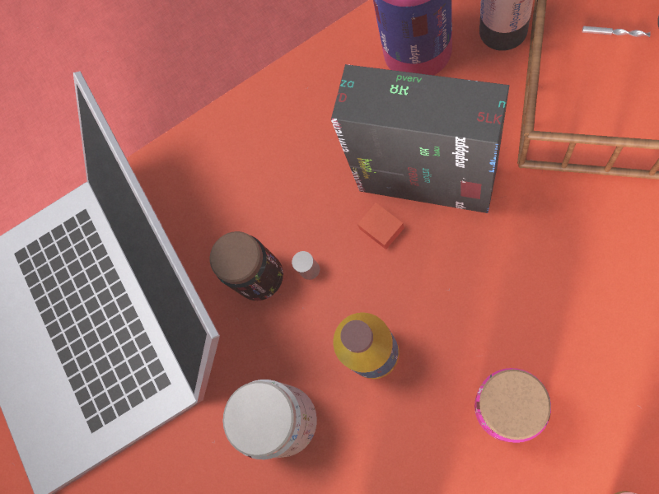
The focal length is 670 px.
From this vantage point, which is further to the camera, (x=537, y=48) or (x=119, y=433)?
(x=119, y=433)

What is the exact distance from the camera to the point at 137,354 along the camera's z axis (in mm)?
812

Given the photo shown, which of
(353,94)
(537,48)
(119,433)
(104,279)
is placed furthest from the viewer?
(104,279)

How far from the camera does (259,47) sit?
1.817 m

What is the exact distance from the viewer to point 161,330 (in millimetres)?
816

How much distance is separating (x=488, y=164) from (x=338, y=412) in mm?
323

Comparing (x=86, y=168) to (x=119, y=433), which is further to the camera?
(x=86, y=168)

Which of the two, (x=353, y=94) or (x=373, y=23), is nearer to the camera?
(x=353, y=94)

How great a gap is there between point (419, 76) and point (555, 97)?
0.867 ft

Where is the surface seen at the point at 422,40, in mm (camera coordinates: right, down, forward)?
(106, -237, 772)

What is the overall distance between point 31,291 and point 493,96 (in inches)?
24.24

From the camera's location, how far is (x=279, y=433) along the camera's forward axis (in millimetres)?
663

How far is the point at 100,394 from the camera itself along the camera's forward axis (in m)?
0.808

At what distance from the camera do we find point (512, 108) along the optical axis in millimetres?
823

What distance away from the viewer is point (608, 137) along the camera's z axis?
0.699 meters

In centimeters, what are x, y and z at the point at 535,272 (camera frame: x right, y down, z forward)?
(23.5, 2.9, 76.6)

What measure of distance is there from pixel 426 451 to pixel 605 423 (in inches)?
7.53

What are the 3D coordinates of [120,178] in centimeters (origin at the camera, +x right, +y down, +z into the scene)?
(-21.7, -7.1, 69.9)

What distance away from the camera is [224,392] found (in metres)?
0.794

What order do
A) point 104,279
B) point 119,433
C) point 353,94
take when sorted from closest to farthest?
point 353,94 < point 119,433 < point 104,279

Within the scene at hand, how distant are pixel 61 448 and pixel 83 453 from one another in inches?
1.17

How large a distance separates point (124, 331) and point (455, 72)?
1.715 feet

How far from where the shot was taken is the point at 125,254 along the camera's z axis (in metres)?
0.837
